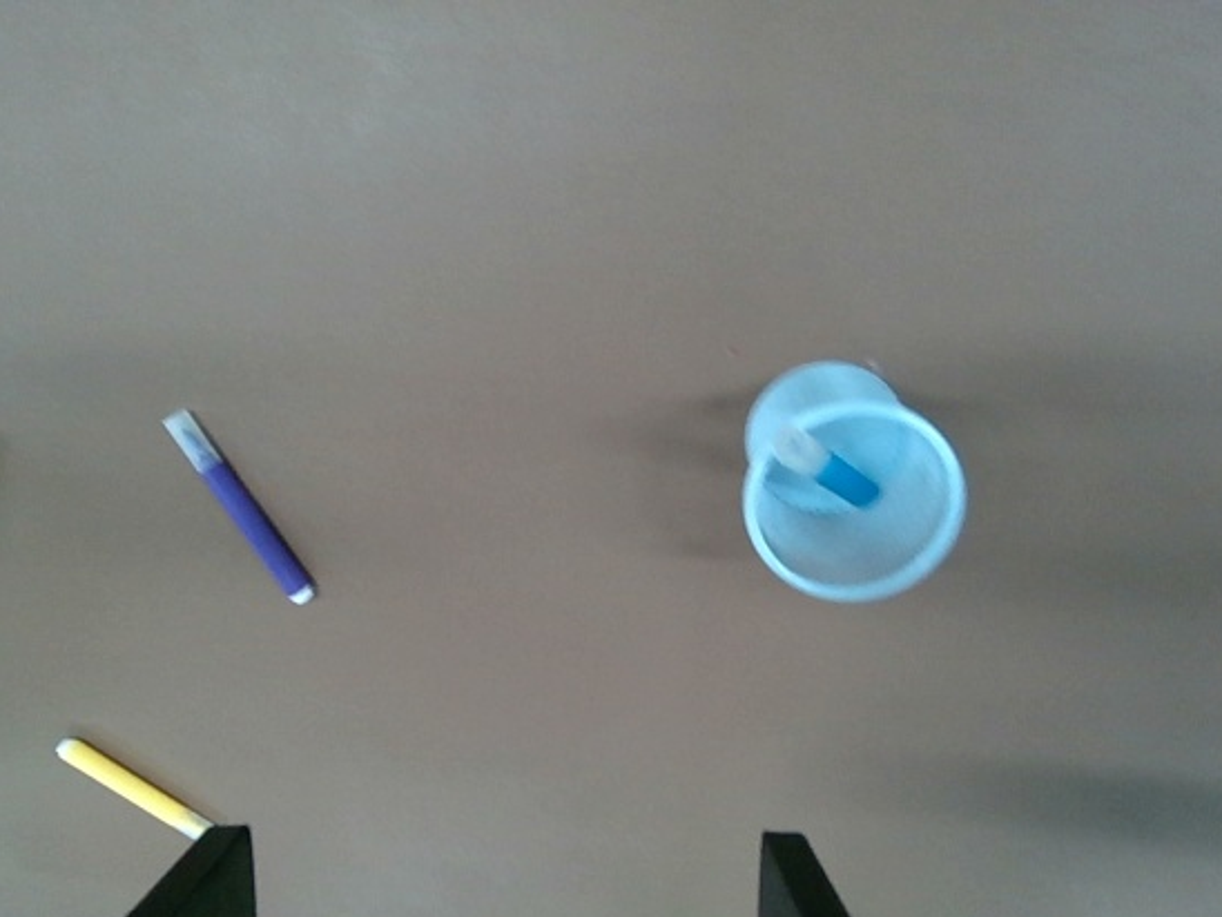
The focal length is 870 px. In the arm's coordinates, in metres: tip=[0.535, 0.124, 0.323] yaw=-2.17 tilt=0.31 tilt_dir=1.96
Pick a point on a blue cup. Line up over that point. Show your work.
Blue cup: pixel (868, 563)
Spot straight below the gripper: (649, 429)
Error right in the picture ~ 0.108 m
Error up in the picture ~ -0.043 m
Picture right, in the arm's axes = (cos(yaw), sin(yaw)) = (cos(-2.17), sin(-2.17)) = (-0.564, -0.826)
Picture up, in the arm's axes = (-sin(yaw), cos(yaw)) = (0.826, -0.564)
Move = error right * picture right + error up * picture up = 0.108 * (-0.564, -0.826) + (-0.043) * (0.826, -0.564) = (-0.096, -0.065) m
Target = tip + move = (0.535, 0.124) + (-0.096, -0.065) = (0.439, 0.059) m
Length of the move = sqrt((-0.096)**2 + (-0.065)**2) = 0.116 m
Lined up already (within 0.02 m)? 0.116 >= 0.02, so no
